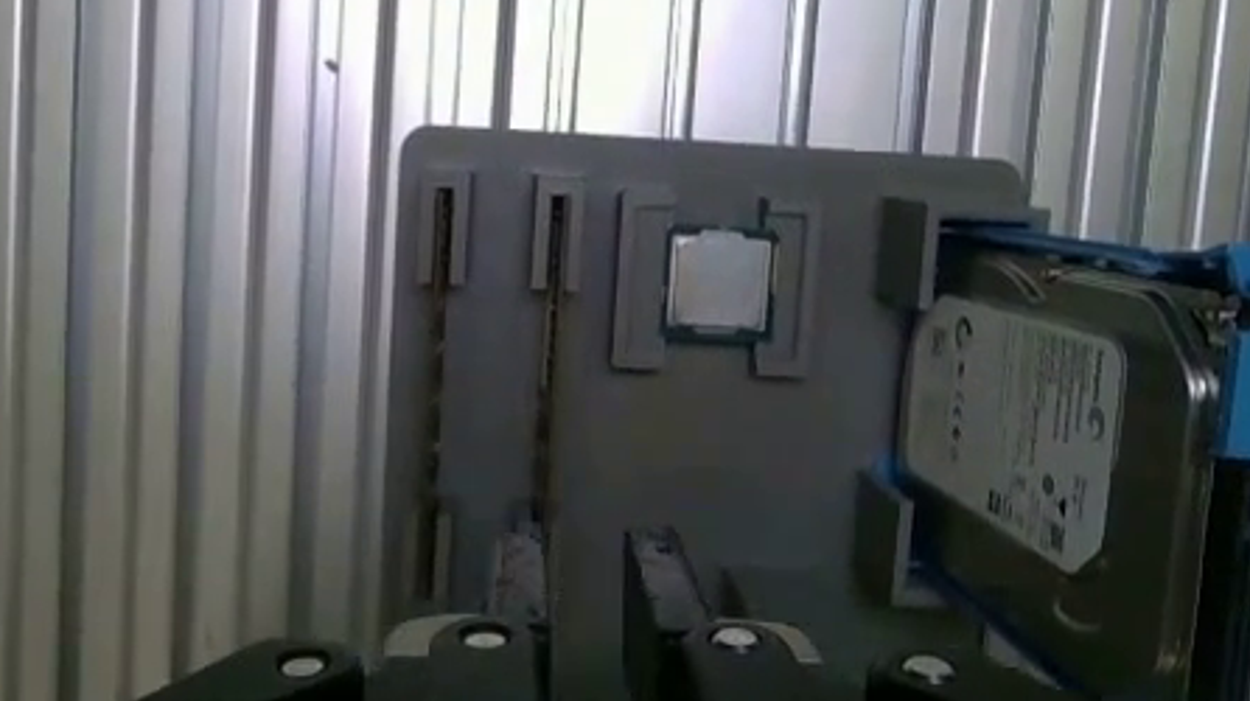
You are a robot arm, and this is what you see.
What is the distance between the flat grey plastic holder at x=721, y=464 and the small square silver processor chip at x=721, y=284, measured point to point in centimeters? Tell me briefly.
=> Approximately 6.3 cm.
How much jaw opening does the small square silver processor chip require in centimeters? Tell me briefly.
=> Looks like 3.4 cm.
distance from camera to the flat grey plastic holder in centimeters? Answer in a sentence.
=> The flat grey plastic holder sits about 37.4 cm away.
